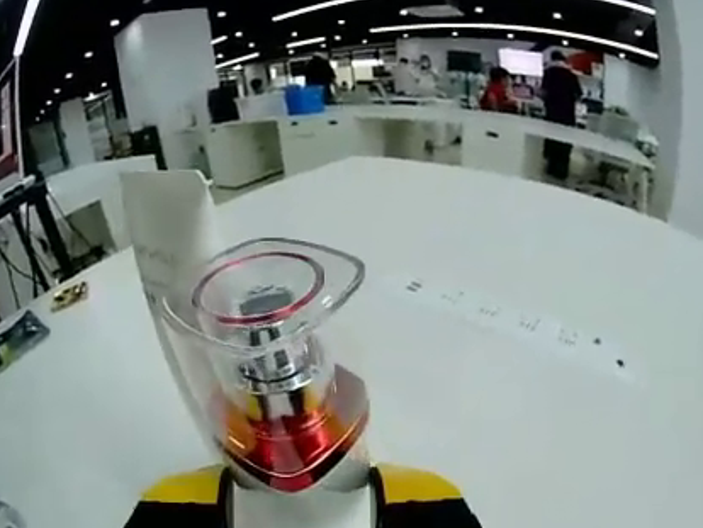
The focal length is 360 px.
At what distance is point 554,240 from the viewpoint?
0.508 meters

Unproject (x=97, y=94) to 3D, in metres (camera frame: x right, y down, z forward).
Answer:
(-3.816, -2.896, 4.190)

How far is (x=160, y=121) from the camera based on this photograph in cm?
385.7

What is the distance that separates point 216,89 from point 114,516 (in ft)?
12.825

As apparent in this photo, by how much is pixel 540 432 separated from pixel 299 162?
2.904 m

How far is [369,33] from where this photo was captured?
5319 mm

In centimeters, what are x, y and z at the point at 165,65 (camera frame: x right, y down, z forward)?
(-222.9, -266.3, 366.6)

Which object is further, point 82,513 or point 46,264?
point 46,264

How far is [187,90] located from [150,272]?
495.1cm

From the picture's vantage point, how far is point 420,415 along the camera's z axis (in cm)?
23.9

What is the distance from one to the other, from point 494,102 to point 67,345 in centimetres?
444.5

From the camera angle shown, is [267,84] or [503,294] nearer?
[503,294]

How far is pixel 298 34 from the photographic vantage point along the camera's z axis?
5245 millimetres

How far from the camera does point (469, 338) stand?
31.4cm

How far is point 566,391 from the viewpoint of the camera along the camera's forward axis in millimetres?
245

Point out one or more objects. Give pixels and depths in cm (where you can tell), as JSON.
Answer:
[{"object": "clear cap", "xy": [279, 359]}, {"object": "tube", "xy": [168, 243], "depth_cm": 9.3}]

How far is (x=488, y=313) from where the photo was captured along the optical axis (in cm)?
34.7
